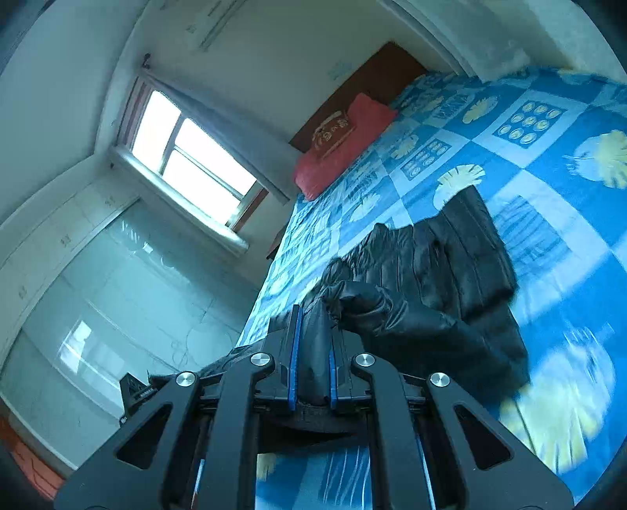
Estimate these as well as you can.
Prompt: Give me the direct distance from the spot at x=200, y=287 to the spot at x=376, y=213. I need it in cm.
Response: About 221.8 cm, straight-line.

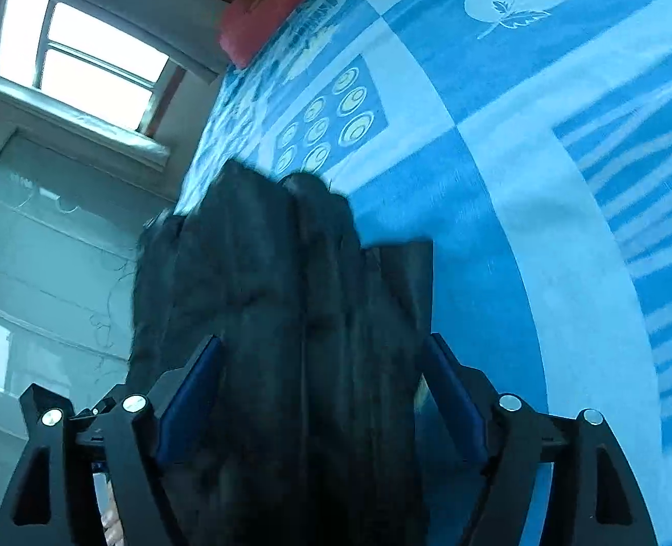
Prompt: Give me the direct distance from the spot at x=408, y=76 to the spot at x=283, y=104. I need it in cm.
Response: About 26.0 cm, straight-line.

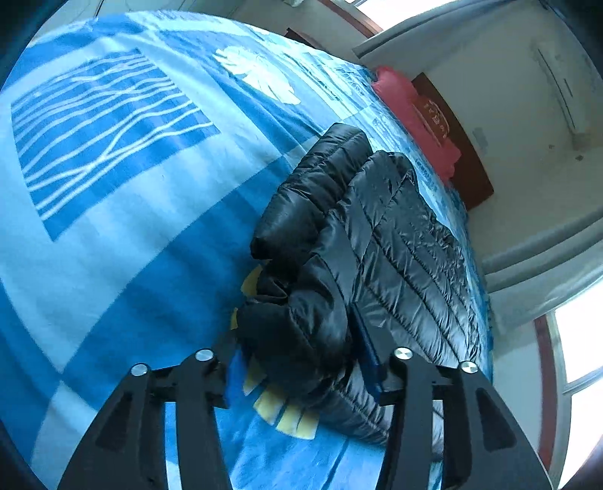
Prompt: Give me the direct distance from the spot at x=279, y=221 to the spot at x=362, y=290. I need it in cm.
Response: About 6.3 cm, straight-line.

